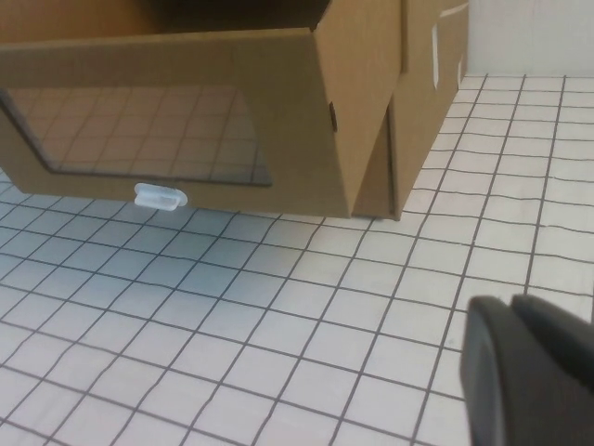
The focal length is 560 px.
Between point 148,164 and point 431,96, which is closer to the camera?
point 148,164

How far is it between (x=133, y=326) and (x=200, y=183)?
17.6cm

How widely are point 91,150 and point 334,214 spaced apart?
17.6 centimetres

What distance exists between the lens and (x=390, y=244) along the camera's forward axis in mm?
507

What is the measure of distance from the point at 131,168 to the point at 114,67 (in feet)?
0.29

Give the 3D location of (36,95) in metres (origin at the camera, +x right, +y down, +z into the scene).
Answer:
(-0.163, -0.086, 0.364)

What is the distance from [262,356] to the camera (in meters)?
0.43

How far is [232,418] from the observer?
0.39 metres

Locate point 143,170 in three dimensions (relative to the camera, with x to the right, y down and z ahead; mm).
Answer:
(-100, -40, 386)

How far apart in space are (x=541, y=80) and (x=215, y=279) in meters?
0.50

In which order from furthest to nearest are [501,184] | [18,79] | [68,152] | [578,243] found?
[501,184]
[578,243]
[68,152]
[18,79]

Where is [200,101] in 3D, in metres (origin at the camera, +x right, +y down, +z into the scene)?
(-0.051, -0.073, 0.321)

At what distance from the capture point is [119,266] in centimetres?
55.5

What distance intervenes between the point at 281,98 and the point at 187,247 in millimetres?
294

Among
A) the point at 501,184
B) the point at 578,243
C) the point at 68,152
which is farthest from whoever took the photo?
the point at 501,184

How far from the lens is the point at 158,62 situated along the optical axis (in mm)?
305

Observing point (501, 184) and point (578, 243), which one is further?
point (501, 184)

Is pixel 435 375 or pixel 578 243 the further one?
pixel 578 243

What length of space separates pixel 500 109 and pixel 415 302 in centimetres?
34.7

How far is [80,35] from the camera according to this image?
0.50 m

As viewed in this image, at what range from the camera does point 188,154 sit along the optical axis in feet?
1.18

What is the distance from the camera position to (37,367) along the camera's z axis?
1.514ft

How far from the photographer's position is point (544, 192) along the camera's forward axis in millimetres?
530
